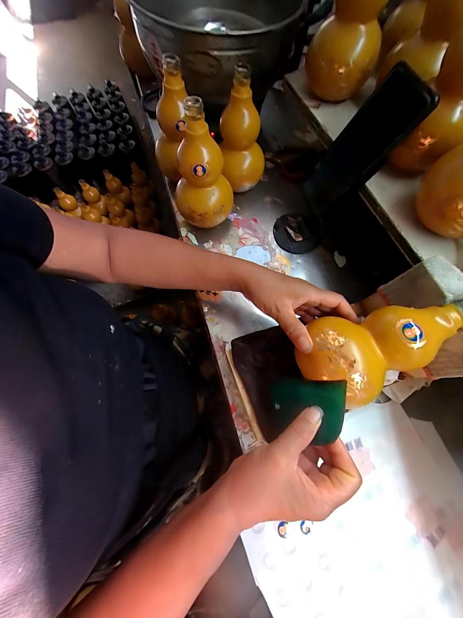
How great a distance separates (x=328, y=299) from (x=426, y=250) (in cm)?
14.0

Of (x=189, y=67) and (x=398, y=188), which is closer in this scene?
(x=398, y=188)

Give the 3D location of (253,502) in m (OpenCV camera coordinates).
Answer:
(0.019, 0.165, 0.185)

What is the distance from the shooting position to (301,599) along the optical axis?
0.815 ft

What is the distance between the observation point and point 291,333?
0.790ft

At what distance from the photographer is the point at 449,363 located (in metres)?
0.238

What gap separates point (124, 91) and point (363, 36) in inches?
58.51

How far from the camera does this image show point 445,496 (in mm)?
283

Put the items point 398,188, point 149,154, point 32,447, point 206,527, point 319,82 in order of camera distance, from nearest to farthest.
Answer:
point 32,447 → point 206,527 → point 398,188 → point 319,82 → point 149,154

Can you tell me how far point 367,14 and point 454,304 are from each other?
393 millimetres

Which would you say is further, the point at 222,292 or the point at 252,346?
the point at 222,292

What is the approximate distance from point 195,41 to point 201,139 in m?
0.169

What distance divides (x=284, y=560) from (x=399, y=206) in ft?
1.542

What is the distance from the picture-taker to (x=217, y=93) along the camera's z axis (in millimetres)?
390

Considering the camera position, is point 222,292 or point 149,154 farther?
point 149,154

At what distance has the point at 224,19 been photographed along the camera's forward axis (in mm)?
428

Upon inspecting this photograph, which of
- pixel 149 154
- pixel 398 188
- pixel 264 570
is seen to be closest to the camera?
pixel 264 570

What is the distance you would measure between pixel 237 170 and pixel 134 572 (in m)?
0.553

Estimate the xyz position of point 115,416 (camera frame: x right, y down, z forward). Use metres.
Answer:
(-0.110, 0.102, 0.205)

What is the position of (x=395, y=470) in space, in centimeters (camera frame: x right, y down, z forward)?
(22.5, 22.2, 29.7)

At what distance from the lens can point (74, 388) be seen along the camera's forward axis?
0.178 metres

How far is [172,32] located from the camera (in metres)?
0.315

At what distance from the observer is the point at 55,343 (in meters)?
0.179
